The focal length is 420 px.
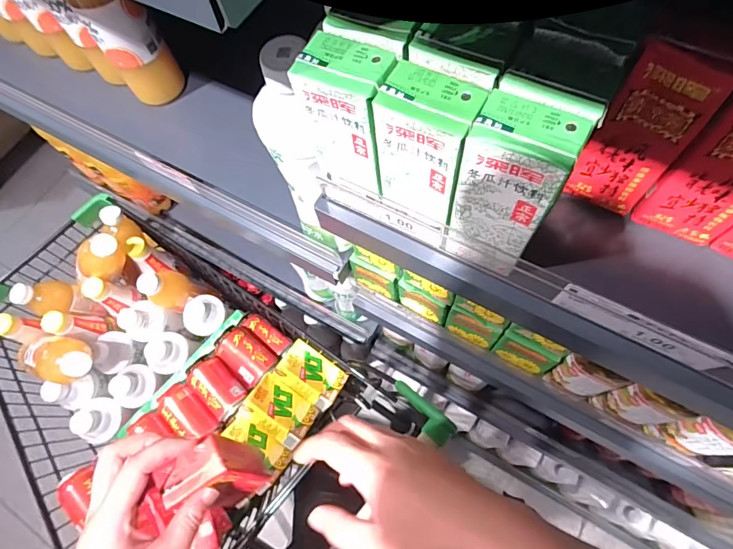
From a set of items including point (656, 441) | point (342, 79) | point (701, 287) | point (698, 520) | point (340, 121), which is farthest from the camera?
point (698, 520)

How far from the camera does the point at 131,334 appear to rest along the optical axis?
0.86 metres

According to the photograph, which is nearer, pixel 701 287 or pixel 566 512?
pixel 701 287

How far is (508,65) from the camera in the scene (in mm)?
237

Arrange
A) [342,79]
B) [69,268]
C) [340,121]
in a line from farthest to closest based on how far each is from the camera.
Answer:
1. [69,268]
2. [340,121]
3. [342,79]

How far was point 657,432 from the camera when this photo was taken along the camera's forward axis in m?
0.49

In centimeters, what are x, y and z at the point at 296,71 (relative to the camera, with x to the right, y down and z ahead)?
(-4.2, -12.1, 25.3)

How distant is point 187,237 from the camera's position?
1.01 meters

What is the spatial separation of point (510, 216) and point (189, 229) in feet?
2.99

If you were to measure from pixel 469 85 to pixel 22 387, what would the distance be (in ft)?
3.07

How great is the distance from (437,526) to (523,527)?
57 mm

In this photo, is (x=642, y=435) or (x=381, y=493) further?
(x=642, y=435)

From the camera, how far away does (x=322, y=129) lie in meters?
0.29

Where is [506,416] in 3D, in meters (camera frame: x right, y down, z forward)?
(0.279, 0.283, 0.843)

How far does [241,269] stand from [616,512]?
1.01 metres

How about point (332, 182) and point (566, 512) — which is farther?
point (566, 512)

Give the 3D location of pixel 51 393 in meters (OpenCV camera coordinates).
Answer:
(-0.584, 0.220, 0.782)

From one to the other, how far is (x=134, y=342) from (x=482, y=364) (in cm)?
67.9

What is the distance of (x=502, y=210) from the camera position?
0.861 feet

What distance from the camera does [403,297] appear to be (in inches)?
22.09

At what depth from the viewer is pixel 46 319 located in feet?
2.56

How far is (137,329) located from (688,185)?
90.4 cm

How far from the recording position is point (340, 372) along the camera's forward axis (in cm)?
70.6
